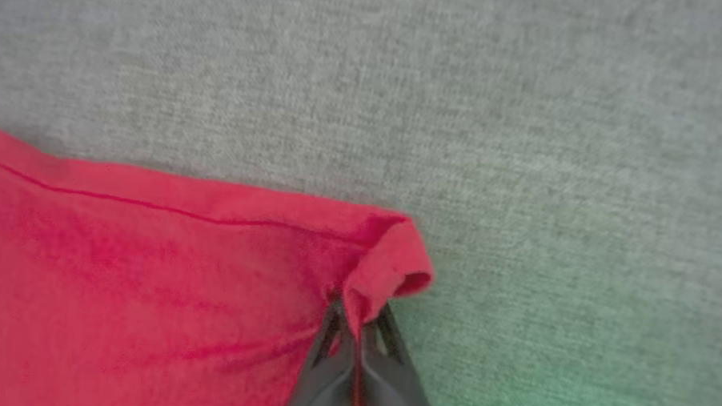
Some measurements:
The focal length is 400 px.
Input: depth of pixel <639, 51>
(in cm)
Output: It's about 9.3 centimetres away.
Input: Tell me the distance from the viewpoint to pixel <170, 354>. (in cm)
Output: About 8.9 centimetres.
Input: distance camera pixel <274, 134>
(in cm)
Output: 9.7 centimetres from the camera.
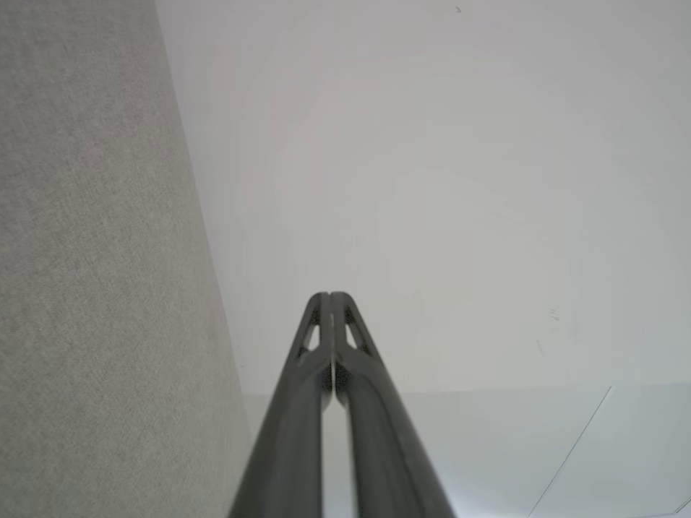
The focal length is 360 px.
Input: depth of pixel <144, 307>
(in cm)
Output: It's about 26.0 centimetres away.
Input: Tell me the distance from the viewpoint to pixel <113, 378>. (in cm)
Output: About 22.4 centimetres.
Input: distance camera pixel <37, 498>
(in cm)
Output: 16.9 centimetres from the camera.
